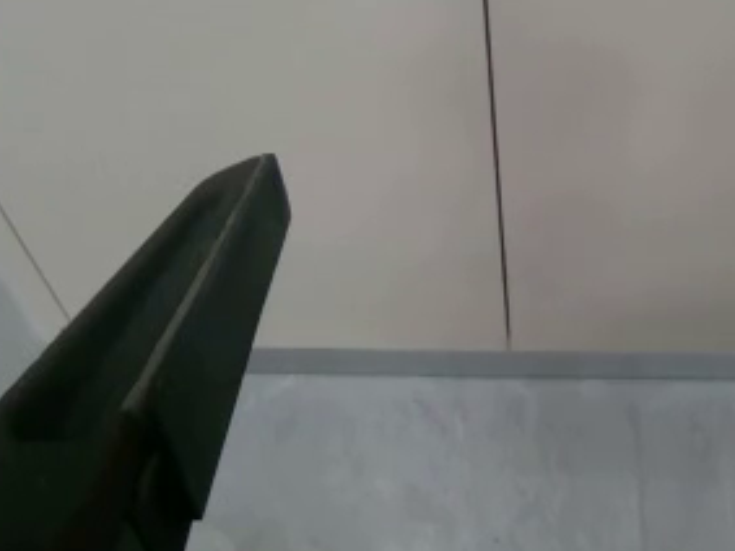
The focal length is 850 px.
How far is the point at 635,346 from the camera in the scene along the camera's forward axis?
0.757 metres

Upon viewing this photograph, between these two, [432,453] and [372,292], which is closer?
[372,292]

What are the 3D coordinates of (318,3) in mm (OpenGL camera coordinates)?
(-30, 174, -549)

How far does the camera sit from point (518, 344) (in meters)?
0.780

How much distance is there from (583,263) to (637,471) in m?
0.245

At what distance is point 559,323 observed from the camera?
2.457 feet

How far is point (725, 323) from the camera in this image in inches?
28.06

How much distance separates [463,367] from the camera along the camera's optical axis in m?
0.913

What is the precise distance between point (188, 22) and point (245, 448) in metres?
0.471

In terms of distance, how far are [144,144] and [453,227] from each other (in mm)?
239

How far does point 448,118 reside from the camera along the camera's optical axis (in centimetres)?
59.8

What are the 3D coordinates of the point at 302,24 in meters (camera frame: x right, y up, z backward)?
(-0.041, 0.164, -0.563)

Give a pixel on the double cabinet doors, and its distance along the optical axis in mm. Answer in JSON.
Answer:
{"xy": [481, 24], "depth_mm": 537}

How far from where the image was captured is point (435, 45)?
0.556 meters

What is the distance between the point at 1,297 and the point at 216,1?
1.254ft

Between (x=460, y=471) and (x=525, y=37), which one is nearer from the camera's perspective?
(x=525, y=37)

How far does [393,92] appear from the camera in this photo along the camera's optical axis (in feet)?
1.939

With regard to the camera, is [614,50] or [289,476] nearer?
[614,50]
